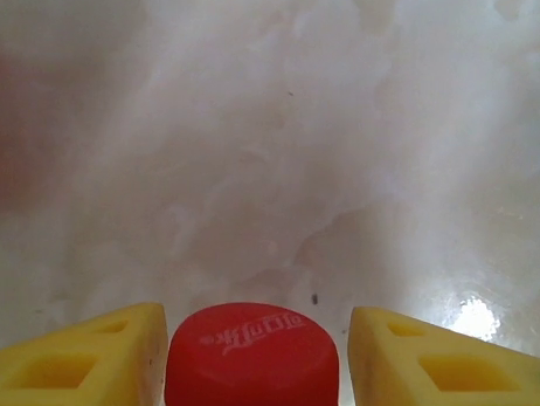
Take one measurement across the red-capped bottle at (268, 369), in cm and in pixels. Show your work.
True span: about 2.9 cm
Edge pixels: (167, 369), (338, 369)
Apparent span = 338 - 167 = 171 px
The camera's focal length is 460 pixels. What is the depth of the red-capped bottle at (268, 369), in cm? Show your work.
Depth = focal length * true span / apparent span = 460 * 2.9 / 171 = 7.8 cm
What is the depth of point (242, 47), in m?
0.11
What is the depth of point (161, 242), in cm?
11.3
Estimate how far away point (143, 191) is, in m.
0.11
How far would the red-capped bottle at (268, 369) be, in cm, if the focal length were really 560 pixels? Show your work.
Depth = focal length * true span / apparent span = 560 * 2.9 / 171 = 9.5 cm
